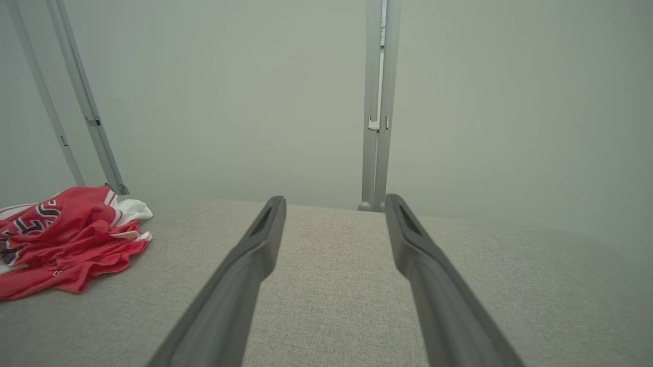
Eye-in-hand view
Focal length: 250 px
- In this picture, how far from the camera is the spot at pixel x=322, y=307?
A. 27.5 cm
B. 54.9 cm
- A.
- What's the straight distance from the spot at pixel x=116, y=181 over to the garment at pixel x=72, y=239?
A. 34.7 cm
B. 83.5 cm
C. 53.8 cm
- B.
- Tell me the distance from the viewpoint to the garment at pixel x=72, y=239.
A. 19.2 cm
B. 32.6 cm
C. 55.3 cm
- B.
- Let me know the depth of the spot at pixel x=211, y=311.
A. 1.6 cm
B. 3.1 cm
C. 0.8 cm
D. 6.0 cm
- D.
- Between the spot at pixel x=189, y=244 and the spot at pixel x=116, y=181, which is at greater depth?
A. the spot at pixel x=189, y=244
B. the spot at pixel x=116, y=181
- B.
